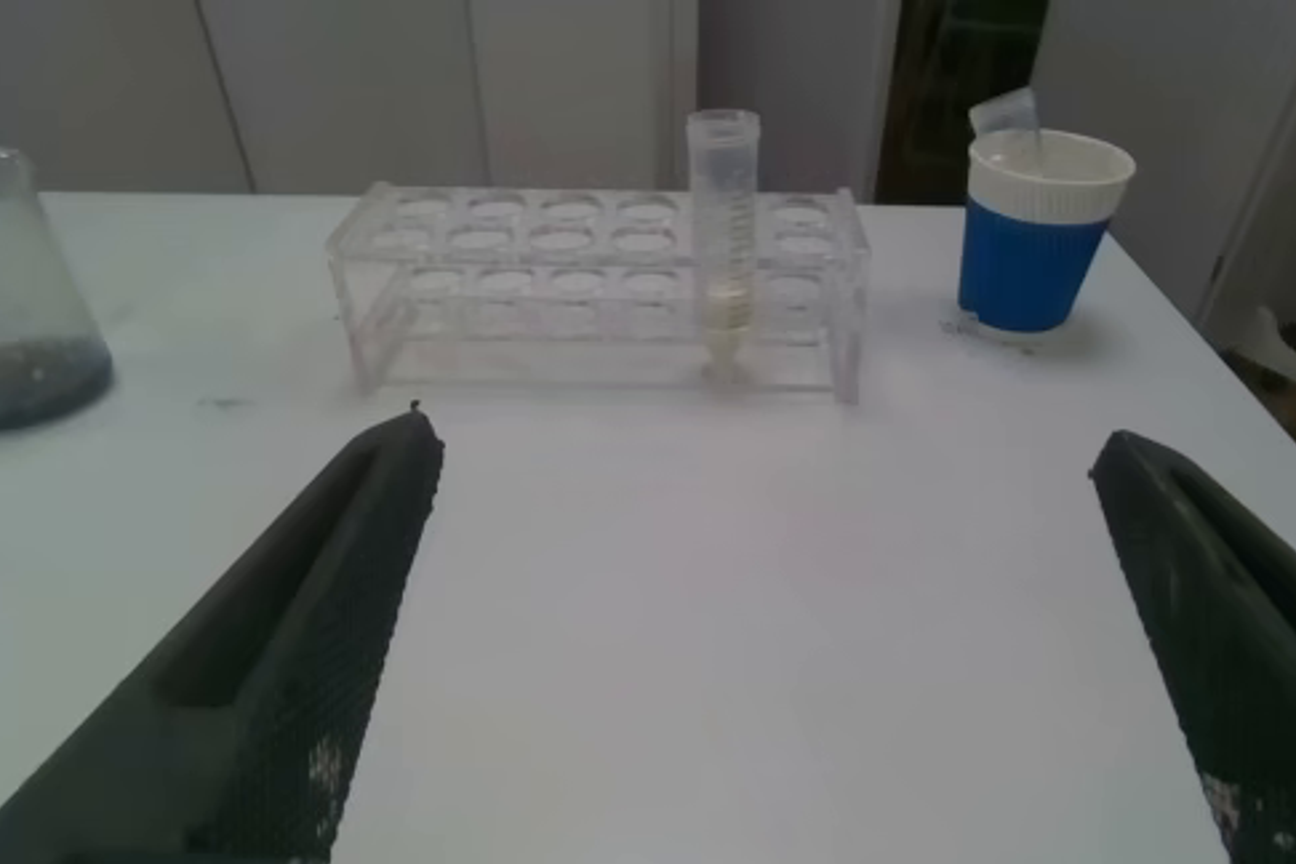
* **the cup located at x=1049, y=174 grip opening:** 6 centimeters.
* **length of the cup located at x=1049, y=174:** 10 centimeters.
